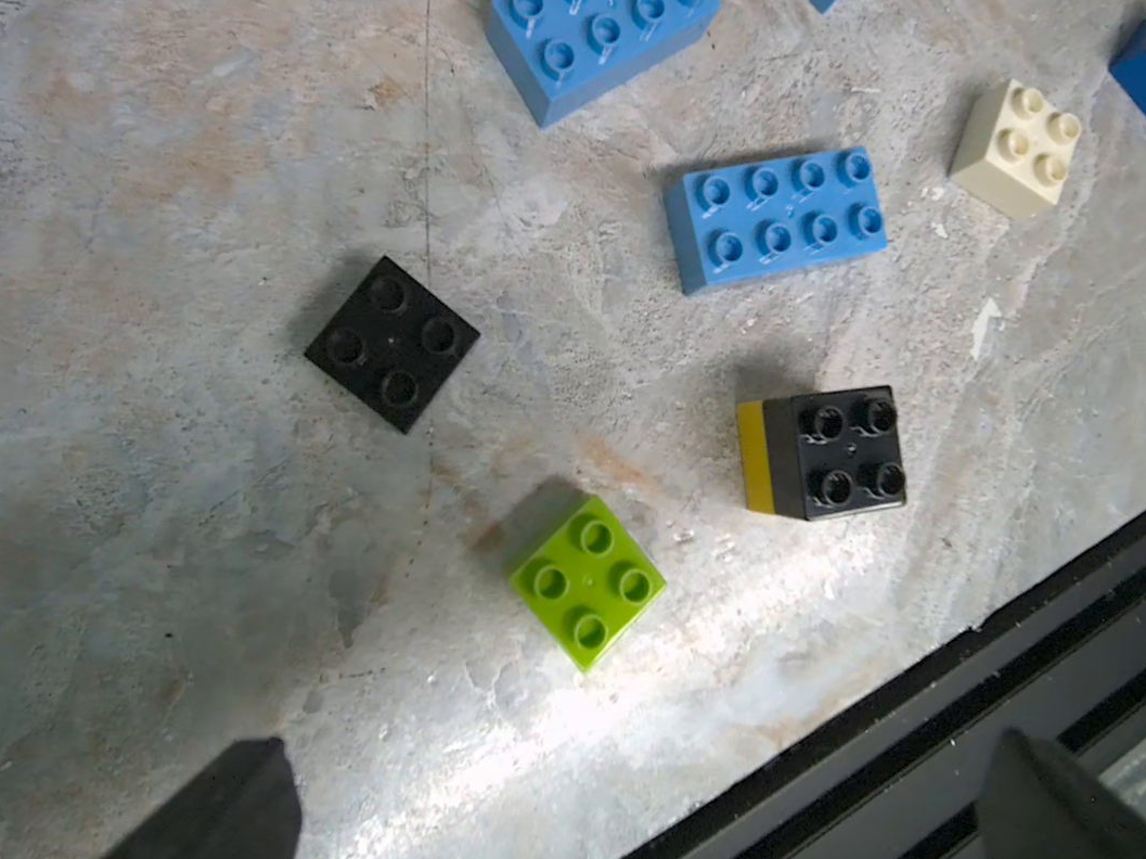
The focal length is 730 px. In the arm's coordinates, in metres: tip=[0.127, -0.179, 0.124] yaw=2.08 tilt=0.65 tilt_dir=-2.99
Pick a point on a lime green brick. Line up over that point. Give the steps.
Lime green brick: pixel (587, 582)
Going straight down, the gripper lands at: (538, 618)
Gap right in the image ≈ 0.013 m
Gap up in the image ≈ 0.007 m
Image right, in the arm's axes = (cos(yaw), sin(yaw)) = (cos(2.08), sin(2.08)) = (-0.487, 0.873)
Image up, in the arm's axes = (-sin(yaw), cos(yaw)) = (-0.873, -0.487)
Move = gap right * image right + gap up * image up = 0.013 * (-0.487, 0.873) + 0.007 * (-0.873, -0.487) = (-0.012, 0.008) m
Target = tip + move = (0.127, -0.179) + (-0.012, 0.008) = (0.115, -0.171) m
Distance to move = sqrt((-0.012)^2 + 0.008^2) = 0.014 m
Already lined up (within 0.02 m)? 0.014 < 0.02, so yes
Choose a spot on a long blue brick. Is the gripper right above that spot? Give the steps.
Long blue brick: pixel (601, 17)
Going straight down, the gripper lands at: (538, 618)
Gap right in the image ≈ 0.015 m
Gap up in the image ≈ 0.156 m
Image right, in the arm's axes = (cos(yaw), sin(yaw)) = (cos(2.08), sin(2.08)) = (-0.487, 0.873)
Image up, in the arm's axes = (-sin(yaw), cos(yaw)) = (-0.873, -0.487)
Move = gap right * image right + gap up * image up = 0.015 * (-0.487, 0.873) + 0.156 * (-0.873, -0.487) = (-0.143, -0.063) m
Target = tip + move = (0.127, -0.179) + (-0.143, -0.063) = (-0.016, -0.242) m
Distance to move = sqrt((-0.143)^2 + (-0.063)^2) = 0.156 m
Lined up (within 0.02 m)? 0.156 >= 0.02, so no
